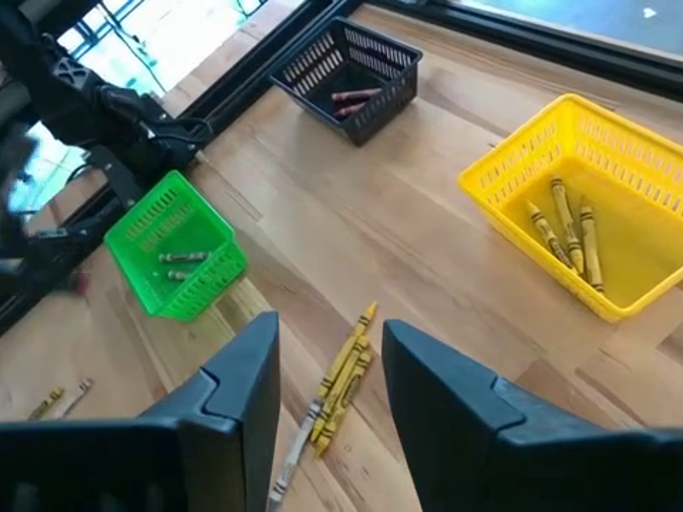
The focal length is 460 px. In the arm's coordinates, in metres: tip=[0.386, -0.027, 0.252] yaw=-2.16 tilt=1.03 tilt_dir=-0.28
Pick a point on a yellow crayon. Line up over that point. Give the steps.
Yellow crayon: pixel (557, 185)
Spot straight below the gripper: (492, 485)
Offset right in the image ≈ 0.098 m
Offset up in the image ≈ 0.213 m
Image right, in the arm's axes = (cos(yaw), sin(yaw)) = (cos(-2.16), sin(-2.16)) = (-0.556, -0.831)
Image up, in the arm's axes = (-sin(yaw), cos(yaw)) = (0.831, -0.556)
Move = offset right · image right + offset up · image up = 0.098 · (-0.556, -0.831) + 0.213 · (0.831, -0.556) = (0.123, -0.200) m
New position = tip + move = (0.386, -0.027) + (0.123, -0.200) = (0.509, -0.227) m
Length of the move = √(0.123² + (-0.200)²) = 0.235 m
Lined up before the move (within 0.02 m)? 0.235 ≥ 0.02, so no
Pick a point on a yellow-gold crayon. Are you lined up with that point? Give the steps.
Yellow-gold crayon: pixel (585, 214)
Spot straight below the gripper: (492, 485)
Offset right in the image ≈ 0.109 m
Offset up in the image ≈ 0.180 m
Image right, in the arm's axes = (cos(yaw), sin(yaw)) = (cos(-2.16), sin(-2.16)) = (-0.556, -0.831)
Image up, in the arm's axes = (-sin(yaw), cos(yaw)) = (0.831, -0.556)
Move = offset right · image right + offset up · image up = 0.109 · (-0.556, -0.831) + 0.180 · (0.831, -0.556) = (0.089, -0.191) m
New position = tip + move = (0.386, -0.027) + (0.089, -0.191) = (0.475, -0.218) m
Length of the move = √(0.089² + (-0.191)²) = 0.211 m
Lined up (within 0.02 m)? 0.211 ≥ 0.02, so no
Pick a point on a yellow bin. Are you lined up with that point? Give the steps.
Yellow bin: pixel (665, 198)
Spot straight below the gripper: (492, 485)
Offset right in the image ≈ 0.158 m
Offset up in the image ≈ 0.173 m
Image right, in the arm's axes = (cos(yaw), sin(yaw)) = (cos(-2.16), sin(-2.16)) = (-0.556, -0.831)
Image up, in the arm's axes = (-sin(yaw), cos(yaw)) = (0.831, -0.556)
Move = offset right · image right + offset up · image up = 0.158 · (-0.556, -0.831) + 0.173 · (0.831, -0.556) = (0.056, -0.227) m
New position = tip + move = (0.386, -0.027) + (0.056, -0.227) = (0.442, -0.254) m
Length of the move = √(0.056² + (-0.227)²) = 0.234 m
Lined up (within 0.02 m)? 0.234 ≥ 0.02, so no
